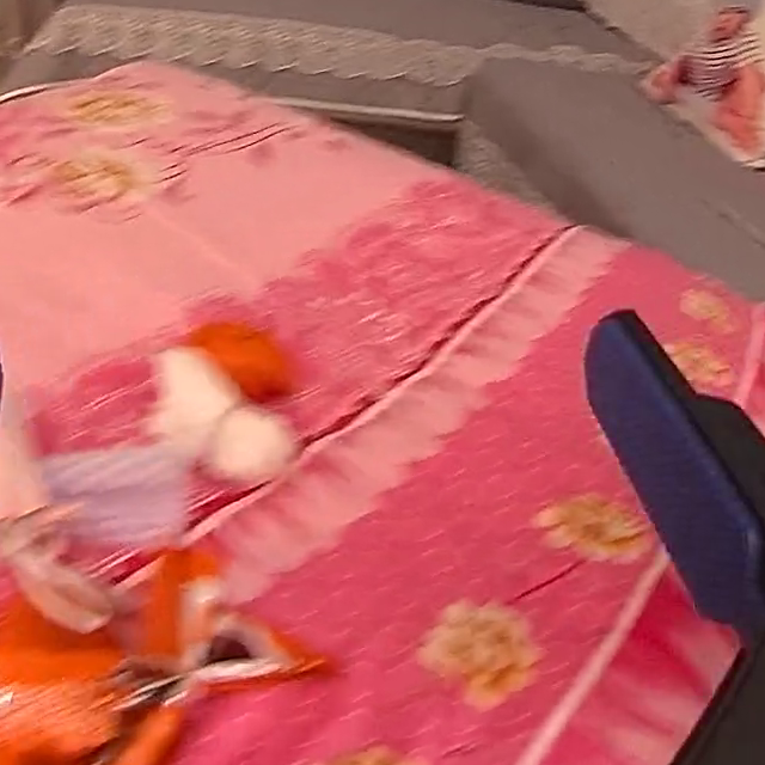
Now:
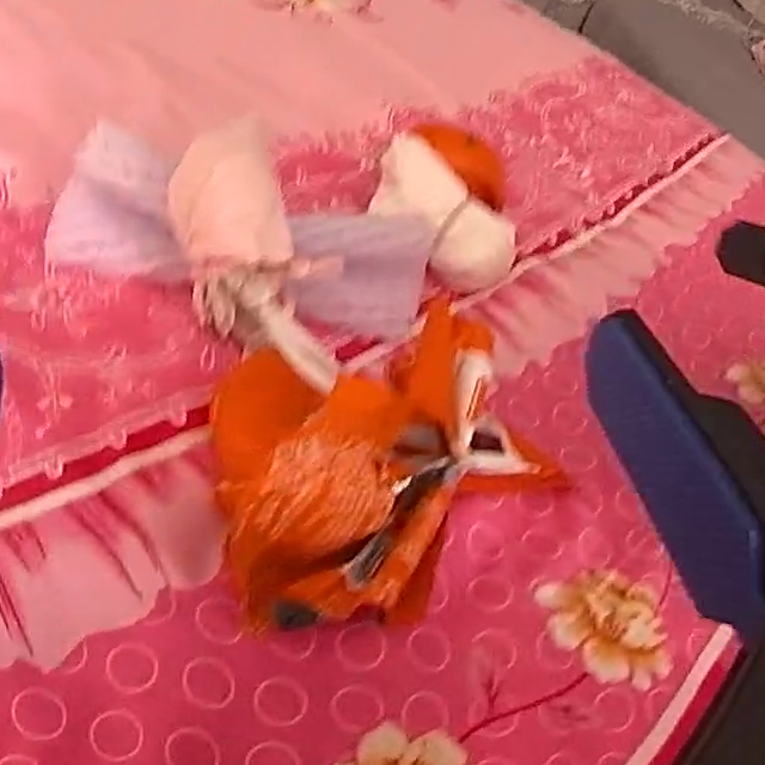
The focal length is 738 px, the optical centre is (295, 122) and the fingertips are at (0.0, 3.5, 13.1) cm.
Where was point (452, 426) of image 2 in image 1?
[176, 652]
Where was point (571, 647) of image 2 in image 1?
out of view
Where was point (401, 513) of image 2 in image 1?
[128, 727]
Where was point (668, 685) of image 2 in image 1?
out of view
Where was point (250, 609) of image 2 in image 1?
out of view
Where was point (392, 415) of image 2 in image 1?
[123, 648]
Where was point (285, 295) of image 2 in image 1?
[50, 535]
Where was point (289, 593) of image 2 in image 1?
out of view
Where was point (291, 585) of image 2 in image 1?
out of view
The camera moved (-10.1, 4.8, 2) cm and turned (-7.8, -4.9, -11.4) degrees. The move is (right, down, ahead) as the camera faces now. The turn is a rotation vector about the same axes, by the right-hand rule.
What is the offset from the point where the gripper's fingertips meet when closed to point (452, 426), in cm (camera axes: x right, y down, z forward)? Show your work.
Same point in image 1: (176, 652)
Lens distortion: too large to triangulate
Depth by eye ≈ 20.6 cm
Right of the camera ≈ 4.7 cm
Down from the camera ≈ 9.2 cm
From the fingertips = (right, down, depth) − fingertips = (4.7, 9.2, 20.6) − (0.0, 3.5, 13.1) = (4.7, 5.7, 7.5) cm
Is that point where the fingertips would close? no
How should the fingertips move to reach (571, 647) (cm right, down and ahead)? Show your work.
Same point in image 1: out of view, so can't triangulate
Depth by eye ≈ 16.9 cm
Right of the camera ≈ 8.3 cm
Down from the camera ≈ 15.9 cm
From the fingertips = (right, down, depth) − fingertips = (8.3, 15.9, 16.9) − (0.0, 3.5, 13.1) = (8.3, 12.4, 3.8) cm
Is that point where the fingertips would close? no
